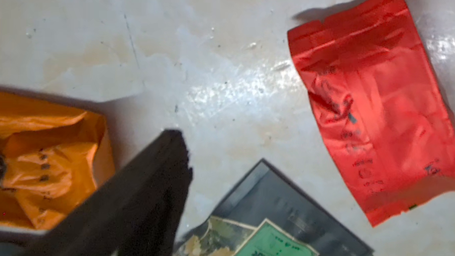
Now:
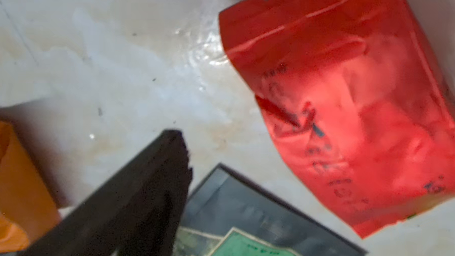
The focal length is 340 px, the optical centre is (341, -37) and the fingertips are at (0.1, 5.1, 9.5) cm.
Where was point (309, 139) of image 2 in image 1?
[345, 125]
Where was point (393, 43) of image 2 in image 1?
[408, 53]
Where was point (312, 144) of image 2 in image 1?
[346, 128]
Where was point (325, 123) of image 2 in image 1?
[358, 111]
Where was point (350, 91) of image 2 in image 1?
[377, 86]
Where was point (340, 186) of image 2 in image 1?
[363, 166]
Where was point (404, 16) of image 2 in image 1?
[415, 36]
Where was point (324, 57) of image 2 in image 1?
[361, 62]
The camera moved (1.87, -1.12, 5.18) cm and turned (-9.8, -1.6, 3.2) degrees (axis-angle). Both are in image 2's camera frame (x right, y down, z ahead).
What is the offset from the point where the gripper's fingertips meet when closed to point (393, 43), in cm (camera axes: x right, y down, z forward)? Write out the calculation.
Same point in image 1: (408, 53)
Lens distortion: small
Corrected for the turn = (408, 53) rotated by (9.8, 1.6, -3.2) degrees = (419, -11)
Shift in y = -11 − 43 = -54 px
Pixels from centre = -11 − (-37) = 26 px
Depth = (focal length × move down − pixels from centre × move ahead) / shift = (340 × (-1.12) − 26 × 5.18) / (-54) = (-380.8 − 134.68) / (-54) = -515.48 / (-54) = 9.5 cm
Right of the camera ≈ 1.5 cm
Down from the camera ≈ 2.1 cm
From the fingertips = (right, down, depth) − fingertips = (1.5, 2.1, 9.5) − (0.1, 5.1, 9.5) = (1.4, -3.0, 0.0) cm
Between the fingers? no
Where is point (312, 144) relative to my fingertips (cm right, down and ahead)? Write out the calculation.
Same point in image 1: (346, 128)
Lens distortion: small
Corrected for the turn = (346, 128) rotated by (9.8, 1.6, -3.2) degrees = (362, 60)
Shift in y = 60 − 144 = -84 px
Pixels from centre = 60 − (-37) = 97 px
Depth = (focal length × move down − pixels from centre × move ahead) / shift = (340 × (-1.12) − 97 × 5.18) / (-84) = (-380.8 − 502.46) / (-84) = -883.26 / (-84) = 10.5 cm
Right of the camera ≈ -0.9 cm
Down from the camera ≈ 5.2 cm
From the fingertips = (right, down, depth) − fingertips = (-0.9, 5.2, 10.5) − (0.1, 5.1, 9.5) = (-1.0, 0.1, 1.0) cm
Between the fingers? maybe
